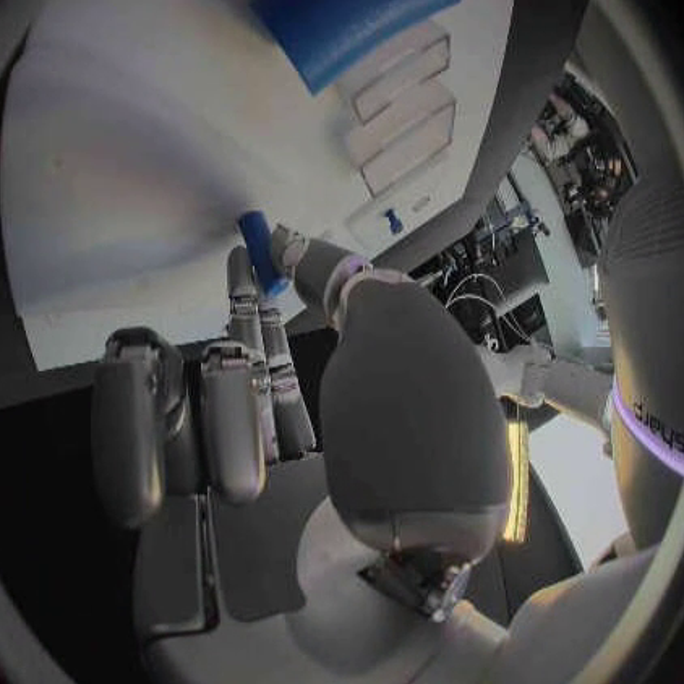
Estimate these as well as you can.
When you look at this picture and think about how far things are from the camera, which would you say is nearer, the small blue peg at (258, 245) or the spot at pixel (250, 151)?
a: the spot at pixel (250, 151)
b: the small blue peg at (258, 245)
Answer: a
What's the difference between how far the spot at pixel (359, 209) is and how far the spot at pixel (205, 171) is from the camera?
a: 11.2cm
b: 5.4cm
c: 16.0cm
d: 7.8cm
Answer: a
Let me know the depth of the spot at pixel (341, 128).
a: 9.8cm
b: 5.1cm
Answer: a
